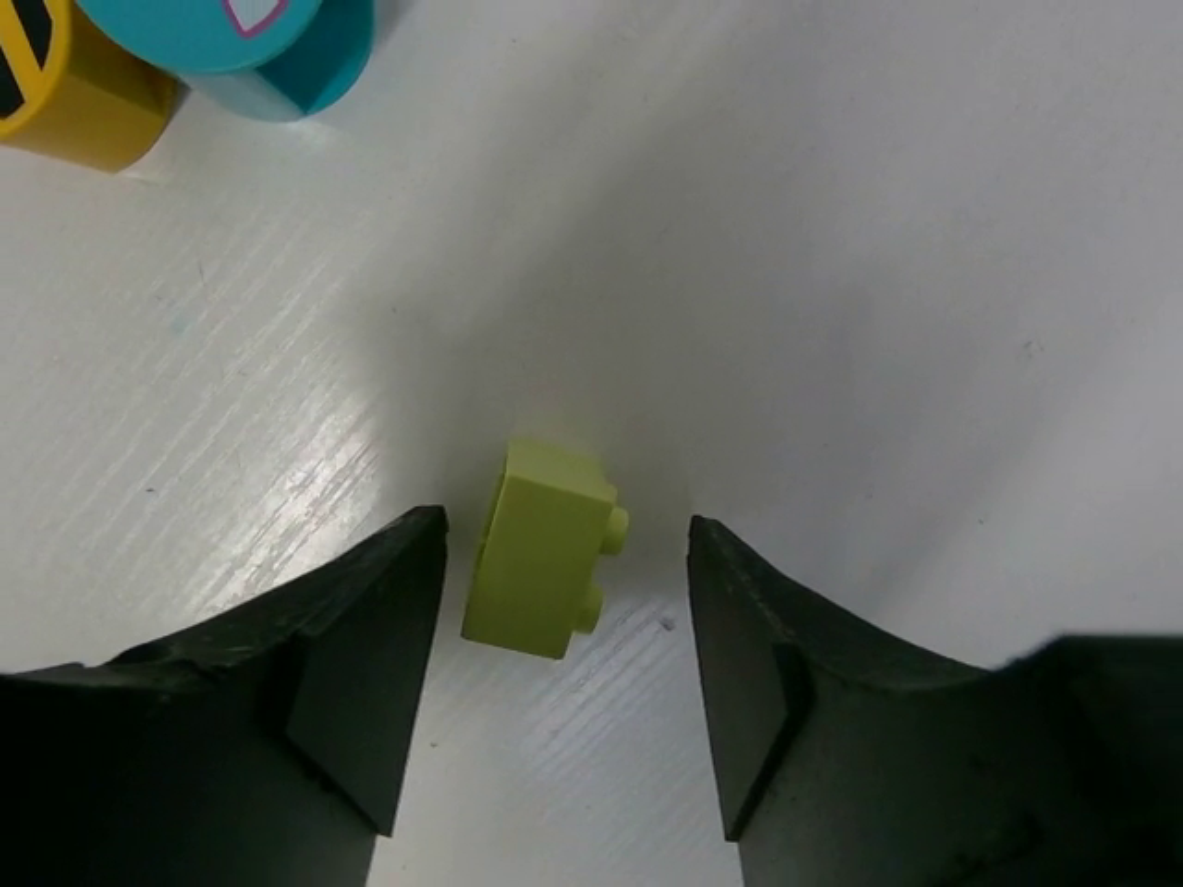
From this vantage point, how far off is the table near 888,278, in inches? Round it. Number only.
6

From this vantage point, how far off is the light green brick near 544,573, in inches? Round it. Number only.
5

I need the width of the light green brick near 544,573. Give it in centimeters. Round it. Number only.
2

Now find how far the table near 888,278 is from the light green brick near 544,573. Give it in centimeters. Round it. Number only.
9

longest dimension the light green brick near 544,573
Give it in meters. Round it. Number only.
0.04

